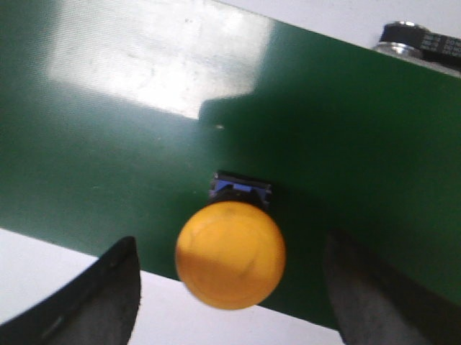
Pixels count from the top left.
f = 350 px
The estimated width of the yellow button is 3.7 cm.
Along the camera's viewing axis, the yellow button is 11.7 cm out.
